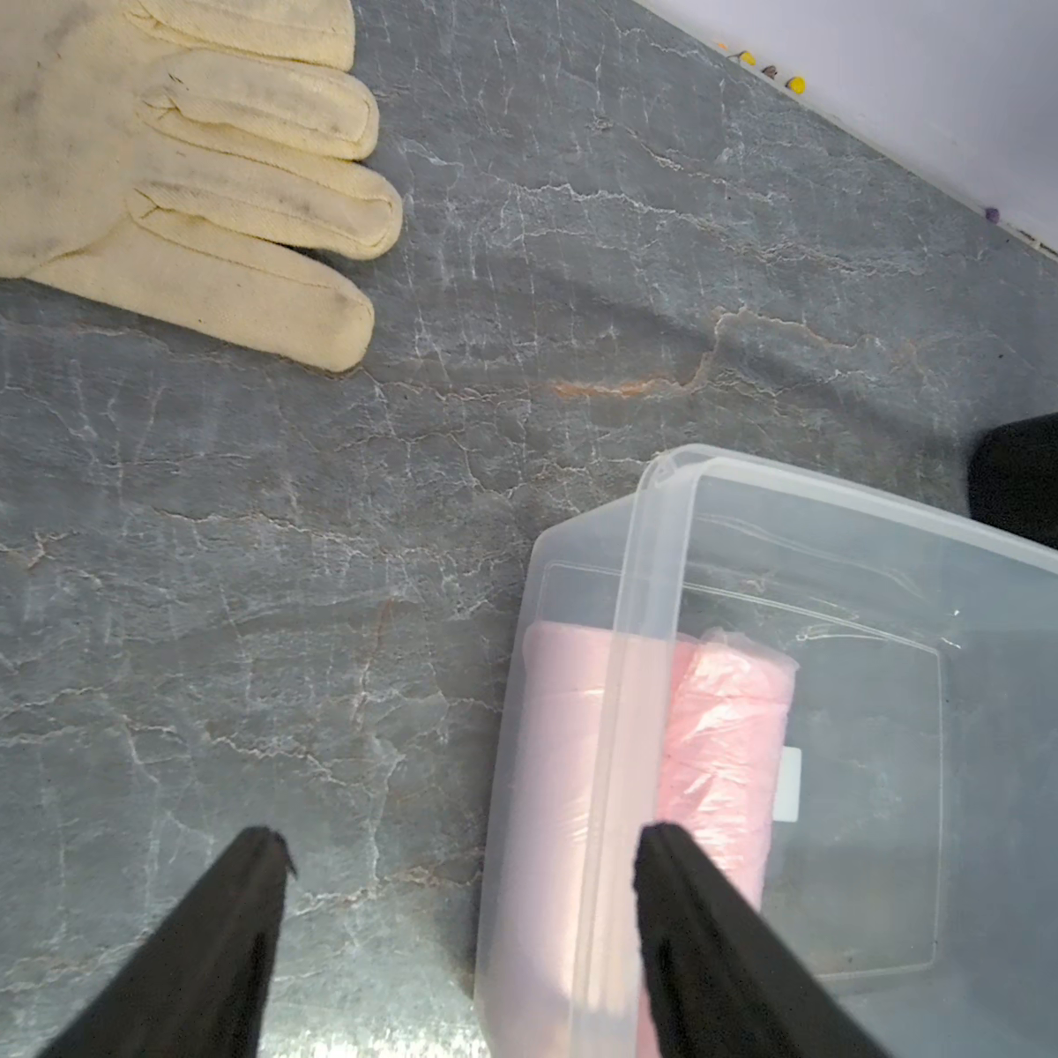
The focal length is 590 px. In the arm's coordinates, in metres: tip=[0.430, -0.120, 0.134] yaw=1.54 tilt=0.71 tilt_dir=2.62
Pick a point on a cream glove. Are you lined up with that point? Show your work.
Cream glove: at (10, 155)
Spot straight below the gripper: (318, 731)
Offset right in the picture ≈ -0.098 m
Offset up in the picture ≈ 0.164 m
Picture right, in the arm's axes = (cos(yaw), sin(yaw)) = (cos(1.54), sin(1.54)) = (0.031, 1.000)
Picture up, in the arm's axes = (-sin(yaw), cos(yaw)) = (-1.000, 0.031)
Move = offset right × picture right + offset up × picture up = -0.098 × (0.031, 1.000) + 0.164 × (-1.000, 0.031) = (-0.167, -0.093) m
Target = tip + move = (0.430, -0.120) + (-0.167, -0.093) = (0.263, -0.213) m
Length of the move = √((-0.167)² + (-0.093)²) = 0.191 m
Lined up (within 0.02 m)? 0.191 ≥ 0.02, so no
